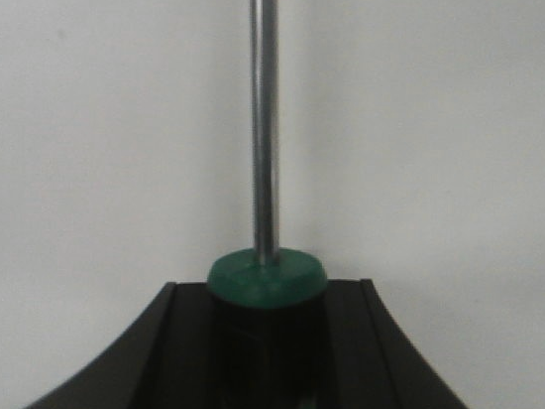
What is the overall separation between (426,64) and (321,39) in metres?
0.027

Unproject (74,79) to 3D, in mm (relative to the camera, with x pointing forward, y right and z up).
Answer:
(122, -49, 31)

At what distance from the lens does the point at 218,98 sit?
4.82 inches

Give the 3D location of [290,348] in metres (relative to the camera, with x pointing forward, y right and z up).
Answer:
(0.095, 0.003, -0.028)

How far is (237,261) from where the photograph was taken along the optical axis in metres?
0.106

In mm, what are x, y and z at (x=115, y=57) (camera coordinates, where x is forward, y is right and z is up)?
(121, -39, 36)

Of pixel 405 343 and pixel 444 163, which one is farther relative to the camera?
pixel 444 163

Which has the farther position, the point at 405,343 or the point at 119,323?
the point at 119,323

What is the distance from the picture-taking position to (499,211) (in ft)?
0.418

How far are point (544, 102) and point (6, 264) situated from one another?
0.144 meters

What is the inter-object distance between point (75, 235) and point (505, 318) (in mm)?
116

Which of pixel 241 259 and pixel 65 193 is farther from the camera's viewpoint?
pixel 65 193

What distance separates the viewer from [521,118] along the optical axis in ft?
0.403

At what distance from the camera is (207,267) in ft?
0.431

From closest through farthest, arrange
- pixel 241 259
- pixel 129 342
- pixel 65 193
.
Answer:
pixel 129 342, pixel 241 259, pixel 65 193

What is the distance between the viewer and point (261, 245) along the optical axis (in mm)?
105

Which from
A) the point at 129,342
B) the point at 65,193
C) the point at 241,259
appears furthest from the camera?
the point at 65,193

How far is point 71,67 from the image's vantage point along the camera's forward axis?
12.1 centimetres

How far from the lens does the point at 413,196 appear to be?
0.127m

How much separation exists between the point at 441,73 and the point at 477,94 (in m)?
0.010

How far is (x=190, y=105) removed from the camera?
0.403 feet
